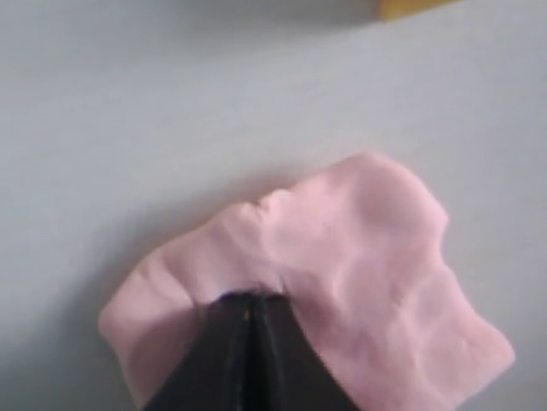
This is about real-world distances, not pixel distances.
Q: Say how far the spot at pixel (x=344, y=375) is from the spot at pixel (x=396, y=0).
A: It's about 70 millimetres.
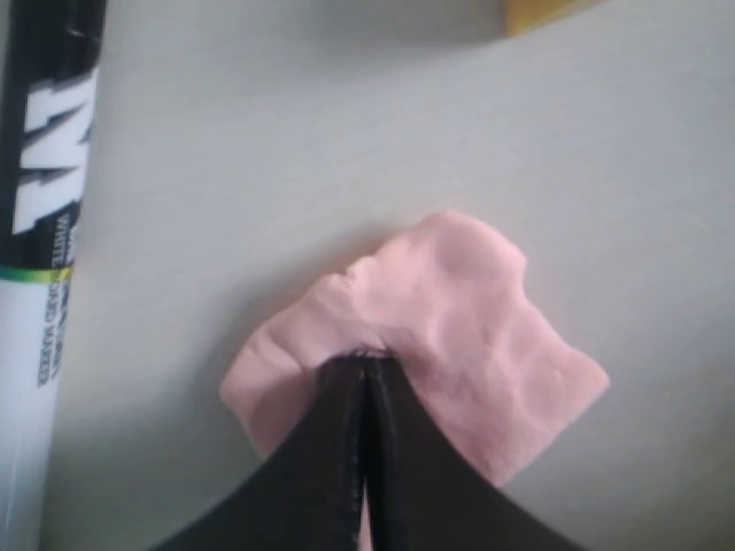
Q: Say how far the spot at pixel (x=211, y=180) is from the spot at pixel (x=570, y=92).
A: It's about 77 millimetres.
